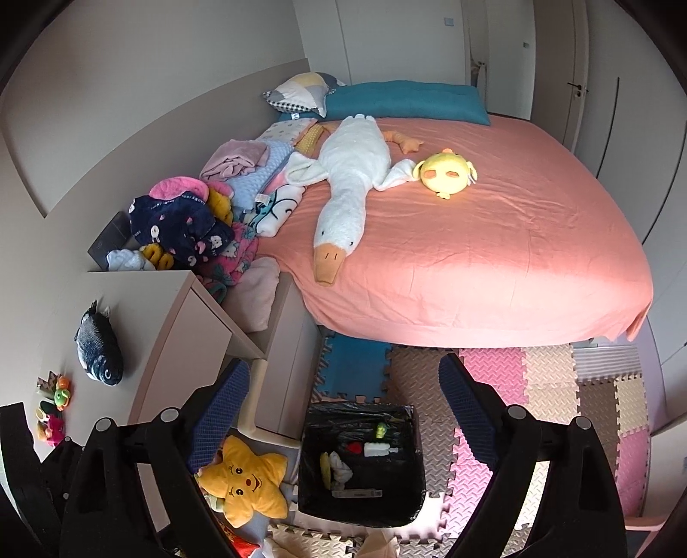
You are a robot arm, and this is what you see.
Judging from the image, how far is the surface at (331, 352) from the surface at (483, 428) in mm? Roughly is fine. 1018
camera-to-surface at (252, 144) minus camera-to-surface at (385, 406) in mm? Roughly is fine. 132
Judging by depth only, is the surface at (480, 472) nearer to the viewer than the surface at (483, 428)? No
